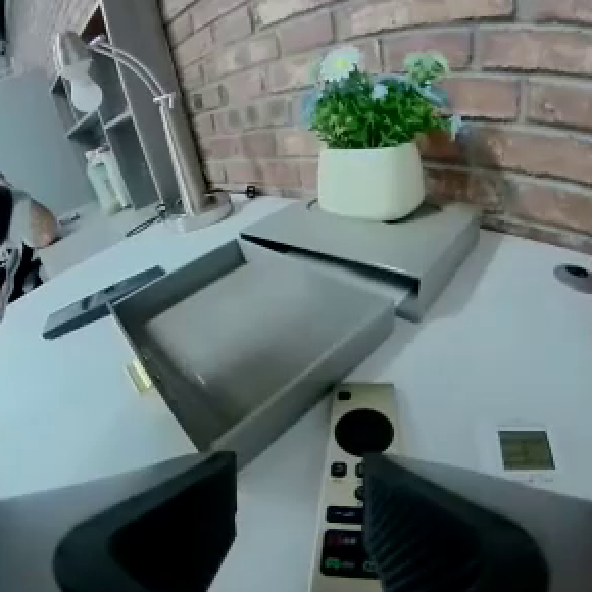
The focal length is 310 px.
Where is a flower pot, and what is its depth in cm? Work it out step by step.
Position in the image: (370, 178)
Opposite edges: (369, 149), (372, 219)
Size in the image = √((372 − 369)² + (219 − 149)²) = 70 px
True size ≈ 7.4 cm
Distance = focal length × true size / size in the image = 310 × 7.4 / 70 = 32.8 cm
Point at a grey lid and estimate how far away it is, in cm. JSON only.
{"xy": [417, 248], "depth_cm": 27.4}
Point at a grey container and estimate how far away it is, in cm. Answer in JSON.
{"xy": [245, 329], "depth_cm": 29.2}
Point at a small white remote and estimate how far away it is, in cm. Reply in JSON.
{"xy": [523, 452], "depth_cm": 13.9}
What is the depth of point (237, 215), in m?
0.589
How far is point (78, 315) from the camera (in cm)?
35.2
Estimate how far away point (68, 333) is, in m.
0.351
